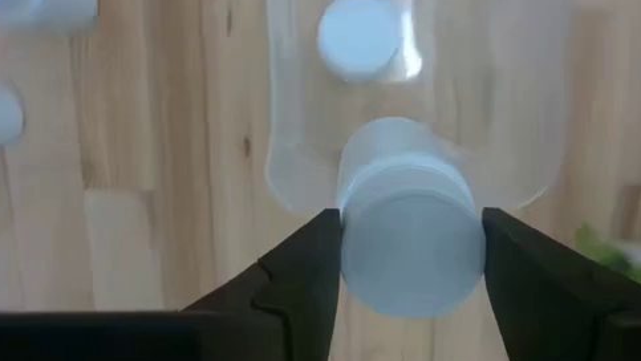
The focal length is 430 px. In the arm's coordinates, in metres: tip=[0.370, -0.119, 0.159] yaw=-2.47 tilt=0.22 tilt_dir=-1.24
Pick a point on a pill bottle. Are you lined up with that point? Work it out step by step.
Pill bottle: at (408, 226)
Where the gripper would land: (411, 224)
Gap right in the picture ≈ -0.002 m
Gap up in the picture ≈ 0.003 m
Picture right, in the arm's axes = (cos(yaw), sin(yaw)) = (cos(-2.47), sin(-2.47)) = (-0.783, -0.622)
Picture up, in the arm's axes = (-sin(yaw), cos(yaw)) = (0.622, -0.783)
Move = gap right × picture right + gap up × picture up = -0.002 × (-0.783, -0.622) + 0.003 × (0.622, -0.783) = (0.003, -0.001) m
Target = tip + move = (0.370, -0.119) + (0.003, -0.001) = (0.373, -0.120) m
Length of the move = √(0.003² + (-0.001)²) = 0.003 m
Lined up (within 0.02 m)? 0.003 < 0.02, so yes
